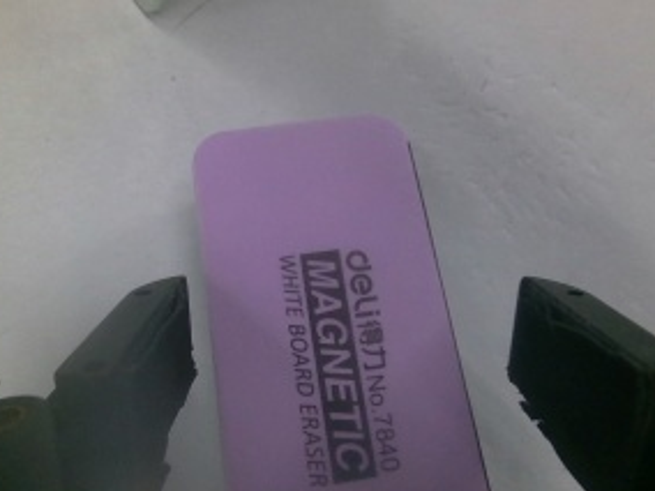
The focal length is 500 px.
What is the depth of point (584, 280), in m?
0.139
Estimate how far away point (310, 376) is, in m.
0.101
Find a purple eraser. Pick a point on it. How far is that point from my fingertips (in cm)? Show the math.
Where the fingertips would meet: pixel (345, 314), depth ≈ 11.2 cm
Purple eraser: pixel (356, 476), depth ≈ 9.7 cm
Ahead = object depth − fingertip depth = 9.7 − 11.2 = -1.5 cm
Right of the fingertips ≈ 0.1 cm
Down from the fingertips ≈ 3.0 cm
Total distance = √(ahead² + right² + down²) = √((-1.5)² + 0.1² + 3.0²) = 3.4 cm
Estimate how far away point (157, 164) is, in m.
0.142
